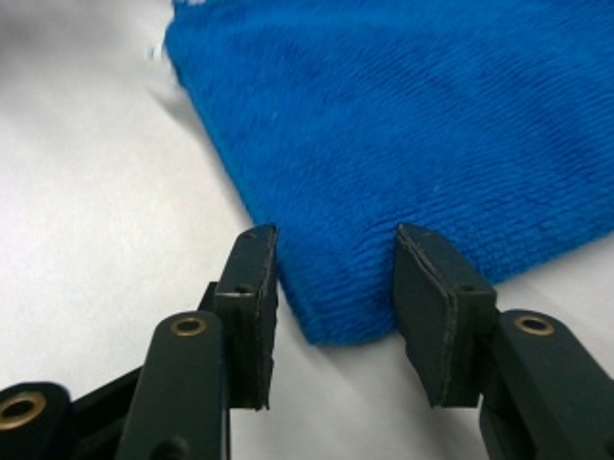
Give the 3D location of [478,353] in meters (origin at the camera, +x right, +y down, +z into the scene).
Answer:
(0.028, 0.020, 0.068)

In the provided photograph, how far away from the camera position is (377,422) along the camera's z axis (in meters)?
0.101

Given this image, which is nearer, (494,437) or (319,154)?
(494,437)

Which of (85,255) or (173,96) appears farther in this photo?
(173,96)

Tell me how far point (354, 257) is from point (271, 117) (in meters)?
0.062

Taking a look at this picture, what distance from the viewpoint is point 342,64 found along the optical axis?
0.145 metres

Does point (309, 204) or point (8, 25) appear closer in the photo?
point (309, 204)

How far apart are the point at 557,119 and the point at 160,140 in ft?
0.427

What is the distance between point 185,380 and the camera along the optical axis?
54 millimetres

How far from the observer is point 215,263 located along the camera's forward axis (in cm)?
12.9

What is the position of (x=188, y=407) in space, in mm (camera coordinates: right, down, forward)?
(-14, 21, 50)

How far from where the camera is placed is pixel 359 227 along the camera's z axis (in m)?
0.099

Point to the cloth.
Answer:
(471, 123)

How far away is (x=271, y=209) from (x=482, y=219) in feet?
0.169

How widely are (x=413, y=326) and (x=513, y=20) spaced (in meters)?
0.136

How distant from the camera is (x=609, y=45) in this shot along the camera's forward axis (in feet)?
0.405

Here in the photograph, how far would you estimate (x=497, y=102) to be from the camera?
119 mm

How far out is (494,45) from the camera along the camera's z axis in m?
0.133
